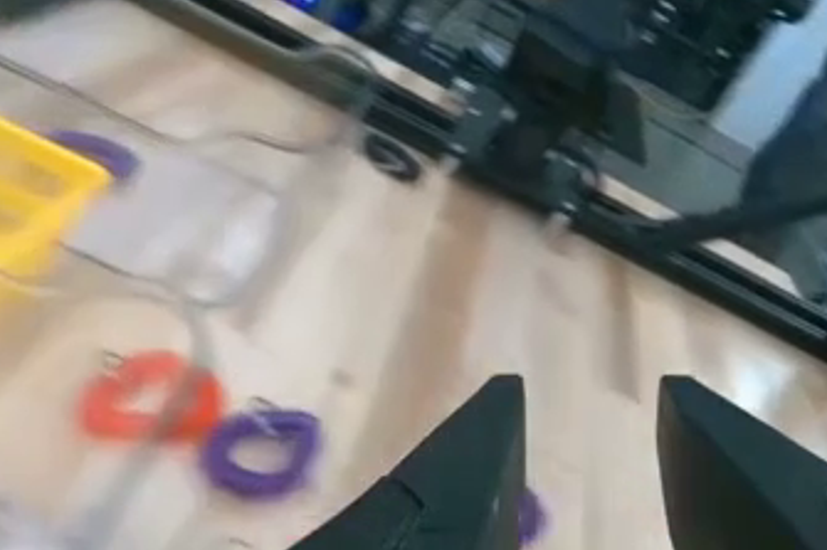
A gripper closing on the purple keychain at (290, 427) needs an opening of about 4.4 cm.
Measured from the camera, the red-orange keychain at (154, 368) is 35.1 cm away.
